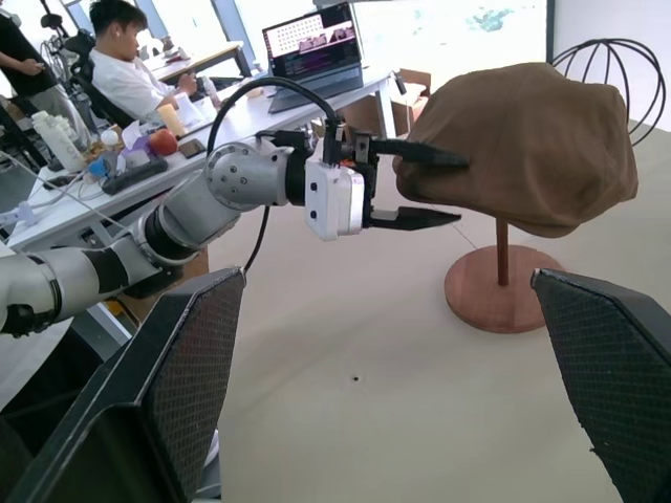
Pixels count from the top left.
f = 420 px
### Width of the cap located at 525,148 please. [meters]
Looks like 0.185 m.

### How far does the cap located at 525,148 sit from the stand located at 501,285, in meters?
Straight line: 0.207 m.

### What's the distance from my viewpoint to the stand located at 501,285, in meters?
0.484 m.

